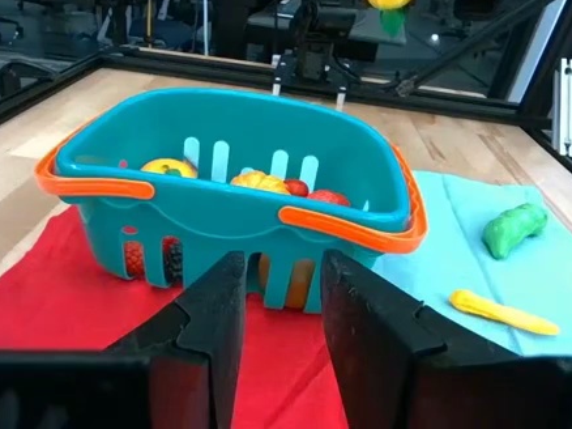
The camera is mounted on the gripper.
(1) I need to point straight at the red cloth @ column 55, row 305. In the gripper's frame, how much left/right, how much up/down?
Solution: The alignment correction needed for the red cloth @ column 55, row 305 in the gripper's frame is 13.5 centimetres left and 10.3 centimetres down.
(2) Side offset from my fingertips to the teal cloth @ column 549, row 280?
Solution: 24.1 centimetres right to line up with the teal cloth @ column 549, row 280.
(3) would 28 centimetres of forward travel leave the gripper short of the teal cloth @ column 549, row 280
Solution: nope
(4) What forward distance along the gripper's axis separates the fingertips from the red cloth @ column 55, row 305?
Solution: Around 13.6 centimetres forward.
